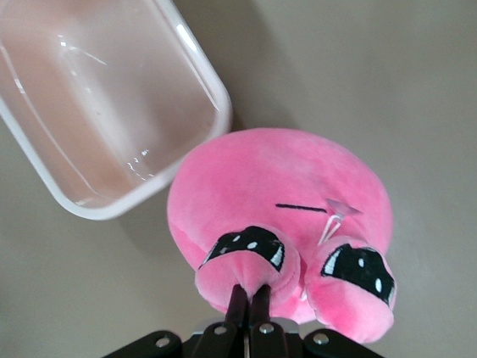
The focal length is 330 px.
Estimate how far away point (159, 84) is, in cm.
50.0
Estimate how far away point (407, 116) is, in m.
0.481
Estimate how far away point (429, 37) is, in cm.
47.1
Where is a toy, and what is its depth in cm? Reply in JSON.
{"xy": [277, 208], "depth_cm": 20.6}
